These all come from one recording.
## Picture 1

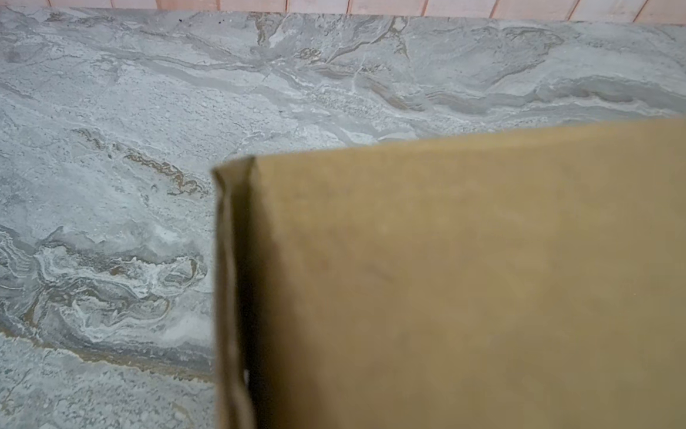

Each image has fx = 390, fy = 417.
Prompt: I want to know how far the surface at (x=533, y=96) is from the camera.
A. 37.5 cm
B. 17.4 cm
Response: A. 37.5 cm

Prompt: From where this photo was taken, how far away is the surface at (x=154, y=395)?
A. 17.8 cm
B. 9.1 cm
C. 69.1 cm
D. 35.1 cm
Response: A. 17.8 cm

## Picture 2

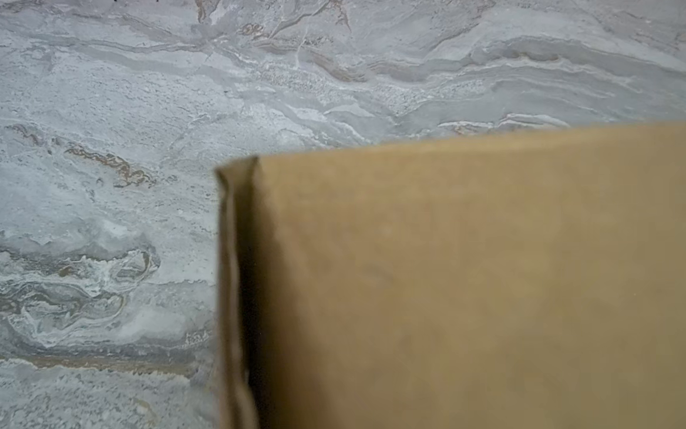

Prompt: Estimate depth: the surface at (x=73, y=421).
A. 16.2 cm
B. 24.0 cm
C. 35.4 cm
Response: A. 16.2 cm

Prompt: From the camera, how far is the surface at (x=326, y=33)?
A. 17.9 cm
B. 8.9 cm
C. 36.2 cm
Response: C. 36.2 cm

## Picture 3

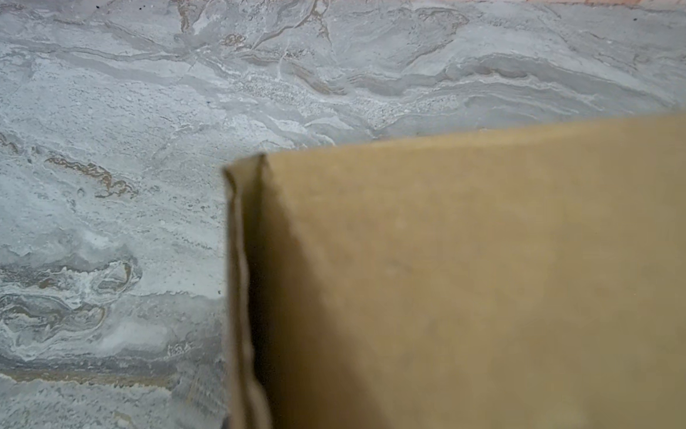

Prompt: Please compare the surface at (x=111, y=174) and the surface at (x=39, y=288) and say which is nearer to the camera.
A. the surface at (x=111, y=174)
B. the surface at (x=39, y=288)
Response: B. the surface at (x=39, y=288)

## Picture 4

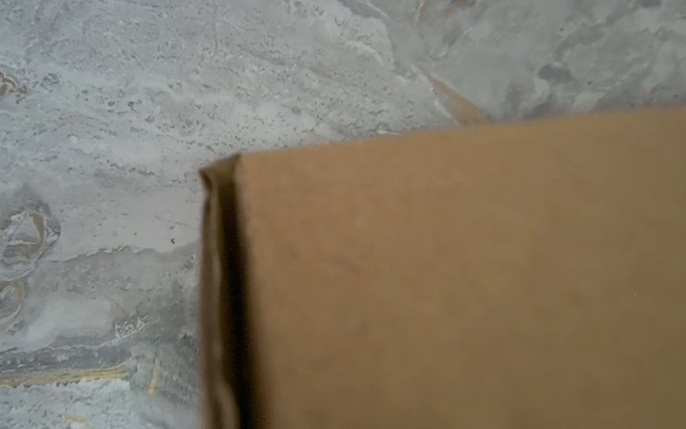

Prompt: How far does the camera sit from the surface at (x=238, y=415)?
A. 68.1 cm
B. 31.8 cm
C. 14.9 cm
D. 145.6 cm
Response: C. 14.9 cm

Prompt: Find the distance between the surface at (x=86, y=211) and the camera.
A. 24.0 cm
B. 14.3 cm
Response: B. 14.3 cm

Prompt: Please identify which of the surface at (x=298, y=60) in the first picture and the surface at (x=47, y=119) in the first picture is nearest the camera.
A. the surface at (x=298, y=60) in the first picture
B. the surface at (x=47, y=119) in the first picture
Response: B. the surface at (x=47, y=119) in the first picture

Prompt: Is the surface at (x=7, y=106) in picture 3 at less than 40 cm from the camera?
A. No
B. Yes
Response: B. Yes

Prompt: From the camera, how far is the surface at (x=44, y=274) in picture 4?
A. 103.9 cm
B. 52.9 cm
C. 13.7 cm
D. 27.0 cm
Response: C. 13.7 cm

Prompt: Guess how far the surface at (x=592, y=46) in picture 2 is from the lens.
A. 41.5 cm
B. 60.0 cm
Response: A. 41.5 cm

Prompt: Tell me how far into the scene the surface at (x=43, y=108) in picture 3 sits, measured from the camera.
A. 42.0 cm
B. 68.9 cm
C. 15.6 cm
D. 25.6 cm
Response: D. 25.6 cm

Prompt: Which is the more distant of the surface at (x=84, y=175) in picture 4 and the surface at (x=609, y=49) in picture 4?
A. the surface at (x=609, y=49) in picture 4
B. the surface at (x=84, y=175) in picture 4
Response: A. the surface at (x=609, y=49) in picture 4

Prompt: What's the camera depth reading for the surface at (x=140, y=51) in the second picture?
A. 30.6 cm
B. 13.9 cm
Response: A. 30.6 cm

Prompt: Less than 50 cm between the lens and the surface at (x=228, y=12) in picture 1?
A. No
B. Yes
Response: B. Yes

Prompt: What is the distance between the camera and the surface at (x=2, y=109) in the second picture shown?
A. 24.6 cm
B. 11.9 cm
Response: A. 24.6 cm

